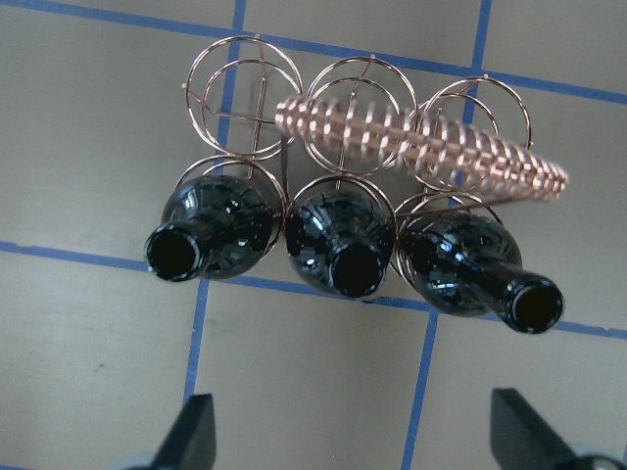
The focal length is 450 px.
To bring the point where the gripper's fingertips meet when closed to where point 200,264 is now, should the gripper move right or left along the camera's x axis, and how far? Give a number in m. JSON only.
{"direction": "left", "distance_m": 0.066}

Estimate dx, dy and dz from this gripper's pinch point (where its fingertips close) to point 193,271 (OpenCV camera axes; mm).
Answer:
(-69, -42, 50)

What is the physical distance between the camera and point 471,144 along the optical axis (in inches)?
5.30

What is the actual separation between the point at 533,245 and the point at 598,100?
0.156m

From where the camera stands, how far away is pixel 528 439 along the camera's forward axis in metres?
0.119

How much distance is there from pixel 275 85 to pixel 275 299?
0.211m

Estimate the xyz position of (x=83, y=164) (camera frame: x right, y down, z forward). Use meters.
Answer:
(-0.232, -0.067, 0.444)

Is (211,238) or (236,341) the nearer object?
(211,238)

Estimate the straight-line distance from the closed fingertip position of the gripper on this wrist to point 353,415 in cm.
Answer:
34.0

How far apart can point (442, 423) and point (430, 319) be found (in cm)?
11.3

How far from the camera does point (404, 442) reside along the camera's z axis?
476mm

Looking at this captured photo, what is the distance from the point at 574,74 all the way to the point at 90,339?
552 millimetres

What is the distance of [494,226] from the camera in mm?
291

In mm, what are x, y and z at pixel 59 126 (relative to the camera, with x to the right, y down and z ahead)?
(-254, -103, 440)

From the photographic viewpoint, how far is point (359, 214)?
0.936 feet

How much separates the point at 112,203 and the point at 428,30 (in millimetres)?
352

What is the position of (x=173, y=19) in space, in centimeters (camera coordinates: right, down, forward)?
(-13.9, -20.4, 43.2)

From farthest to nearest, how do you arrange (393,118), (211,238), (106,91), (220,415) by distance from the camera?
(220,415), (106,91), (211,238), (393,118)

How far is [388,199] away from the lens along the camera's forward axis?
447 mm

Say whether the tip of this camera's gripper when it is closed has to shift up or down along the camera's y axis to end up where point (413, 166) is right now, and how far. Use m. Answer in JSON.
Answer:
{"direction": "up", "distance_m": 0.079}

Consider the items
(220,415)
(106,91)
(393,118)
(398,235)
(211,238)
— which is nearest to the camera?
(393,118)

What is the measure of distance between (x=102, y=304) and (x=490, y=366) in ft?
1.320

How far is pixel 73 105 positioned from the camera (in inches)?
17.26

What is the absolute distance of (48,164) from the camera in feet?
1.455

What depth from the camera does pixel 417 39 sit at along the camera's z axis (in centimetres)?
43.7

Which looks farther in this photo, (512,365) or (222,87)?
(512,365)

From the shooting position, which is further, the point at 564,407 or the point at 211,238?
the point at 564,407
